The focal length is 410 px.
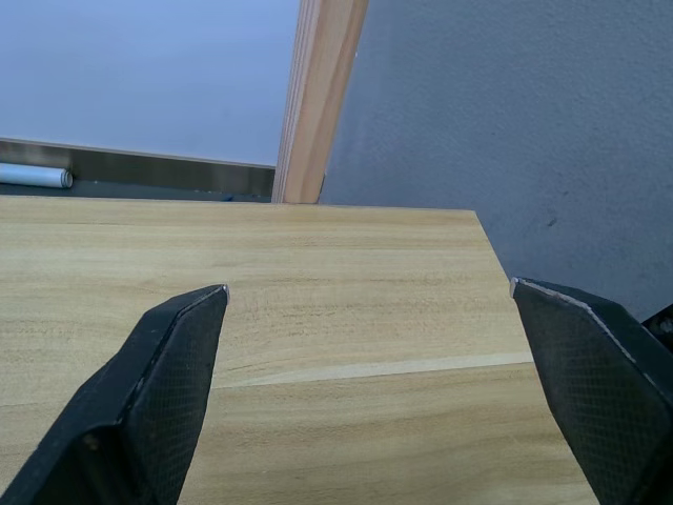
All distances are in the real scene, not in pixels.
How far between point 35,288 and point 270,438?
10.5 cm

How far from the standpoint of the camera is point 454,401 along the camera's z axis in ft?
0.506

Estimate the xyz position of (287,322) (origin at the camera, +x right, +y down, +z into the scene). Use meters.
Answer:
(-0.019, 0.029, 0.162)

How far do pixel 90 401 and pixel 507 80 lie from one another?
558mm

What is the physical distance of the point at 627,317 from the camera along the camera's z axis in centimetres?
7.4

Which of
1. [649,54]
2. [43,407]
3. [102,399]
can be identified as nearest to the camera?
[102,399]

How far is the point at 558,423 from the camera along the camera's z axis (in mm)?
88

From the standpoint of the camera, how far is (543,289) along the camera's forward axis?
9.4 cm

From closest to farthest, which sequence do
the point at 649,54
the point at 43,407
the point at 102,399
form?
the point at 102,399 < the point at 43,407 < the point at 649,54

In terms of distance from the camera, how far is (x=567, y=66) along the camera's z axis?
0.473 metres

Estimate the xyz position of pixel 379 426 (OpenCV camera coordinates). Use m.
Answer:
(0.015, 0.062, 0.144)

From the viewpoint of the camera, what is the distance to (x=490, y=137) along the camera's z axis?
1.823 feet

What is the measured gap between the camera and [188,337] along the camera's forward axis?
0.079 metres

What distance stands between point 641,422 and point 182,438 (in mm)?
78

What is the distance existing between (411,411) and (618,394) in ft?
0.300

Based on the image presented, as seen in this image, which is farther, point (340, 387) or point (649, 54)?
point (649, 54)

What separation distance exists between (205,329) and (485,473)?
0.362 ft

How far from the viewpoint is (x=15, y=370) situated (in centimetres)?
13.2

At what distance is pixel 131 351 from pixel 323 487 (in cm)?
8.9

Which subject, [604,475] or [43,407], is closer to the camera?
[604,475]

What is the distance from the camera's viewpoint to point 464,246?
8.43 inches

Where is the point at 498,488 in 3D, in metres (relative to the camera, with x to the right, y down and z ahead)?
(0.054, 0.080, 0.136)
